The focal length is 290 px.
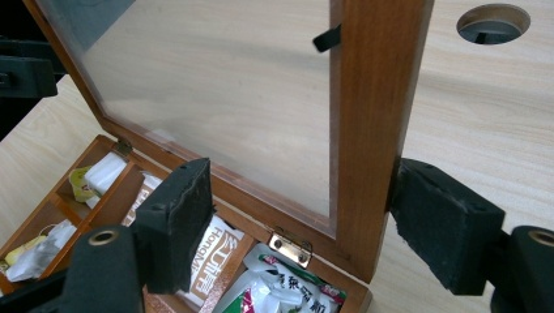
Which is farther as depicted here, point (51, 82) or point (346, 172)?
point (51, 82)

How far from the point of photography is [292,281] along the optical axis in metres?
0.146

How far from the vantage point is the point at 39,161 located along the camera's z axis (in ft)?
1.206

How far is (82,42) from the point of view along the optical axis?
0.191 m

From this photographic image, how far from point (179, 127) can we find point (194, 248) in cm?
11.9

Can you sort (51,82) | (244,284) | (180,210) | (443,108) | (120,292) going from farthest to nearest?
1. (443,108)
2. (51,82)
3. (244,284)
4. (180,210)
5. (120,292)

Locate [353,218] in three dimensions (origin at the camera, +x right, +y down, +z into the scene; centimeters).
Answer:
(2.7, 2.2, 10.0)

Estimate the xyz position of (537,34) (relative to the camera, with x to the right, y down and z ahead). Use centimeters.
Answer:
(20.0, -9.4, 21.7)

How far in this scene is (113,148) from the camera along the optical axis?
24.4 centimetres

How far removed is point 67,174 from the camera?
0.248 meters

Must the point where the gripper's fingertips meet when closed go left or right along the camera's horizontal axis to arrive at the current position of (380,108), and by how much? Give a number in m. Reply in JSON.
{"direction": "right", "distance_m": 0.017}

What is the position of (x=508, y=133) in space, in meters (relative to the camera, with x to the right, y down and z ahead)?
(0.157, -0.015, 0.190)

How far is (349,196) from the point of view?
95 mm

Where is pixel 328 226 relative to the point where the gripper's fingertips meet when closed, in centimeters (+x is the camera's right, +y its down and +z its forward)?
(1.4, 2.5, 1.4)

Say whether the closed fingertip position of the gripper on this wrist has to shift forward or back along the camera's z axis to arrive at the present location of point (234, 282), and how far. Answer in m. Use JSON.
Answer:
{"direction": "forward", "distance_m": 0.043}

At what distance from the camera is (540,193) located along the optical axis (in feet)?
0.551

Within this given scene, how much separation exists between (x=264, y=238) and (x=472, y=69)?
20.7 centimetres

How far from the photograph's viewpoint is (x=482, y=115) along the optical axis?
202 millimetres

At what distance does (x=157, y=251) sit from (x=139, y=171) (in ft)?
0.595

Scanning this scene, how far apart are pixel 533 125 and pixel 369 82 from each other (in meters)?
0.190

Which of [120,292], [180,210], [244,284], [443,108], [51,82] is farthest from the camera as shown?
[443,108]

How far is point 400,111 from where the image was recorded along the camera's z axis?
68 mm

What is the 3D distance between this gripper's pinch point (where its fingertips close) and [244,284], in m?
0.080

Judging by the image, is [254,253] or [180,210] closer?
[180,210]

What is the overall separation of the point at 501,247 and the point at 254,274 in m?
0.119

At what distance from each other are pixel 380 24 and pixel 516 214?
17.4 cm
